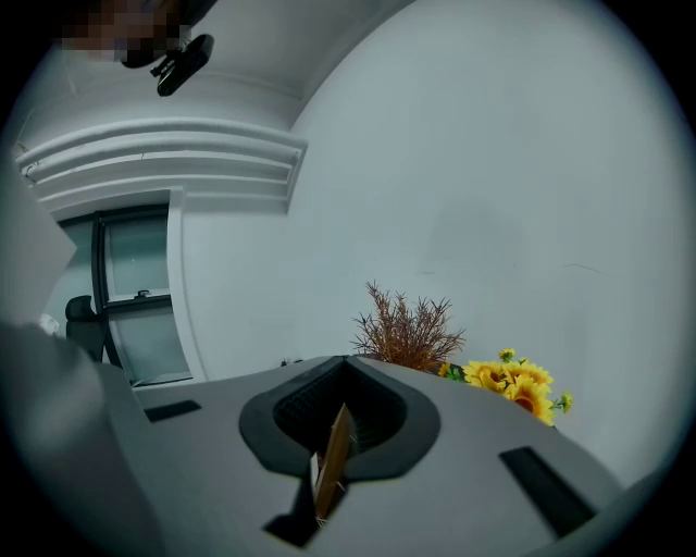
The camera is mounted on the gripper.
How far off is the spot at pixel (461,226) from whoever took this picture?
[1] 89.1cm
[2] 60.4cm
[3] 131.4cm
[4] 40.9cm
4
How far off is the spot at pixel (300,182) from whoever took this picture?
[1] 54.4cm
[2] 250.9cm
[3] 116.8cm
3
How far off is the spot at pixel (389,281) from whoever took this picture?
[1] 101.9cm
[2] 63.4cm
2
